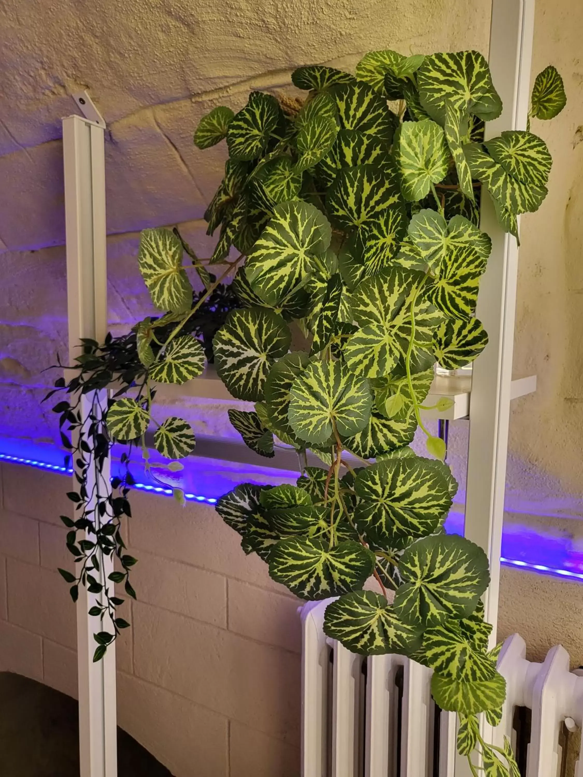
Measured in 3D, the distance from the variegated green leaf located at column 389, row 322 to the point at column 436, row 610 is 27.2 centimeters.
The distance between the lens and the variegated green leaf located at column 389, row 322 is 73.6 centimeters.
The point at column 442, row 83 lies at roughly 75.6 centimeters from the camera.
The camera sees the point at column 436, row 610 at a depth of 74.9 centimeters.
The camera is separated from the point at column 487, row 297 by 83.6 centimeters.
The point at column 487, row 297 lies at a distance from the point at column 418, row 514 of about 25.0 centimeters.
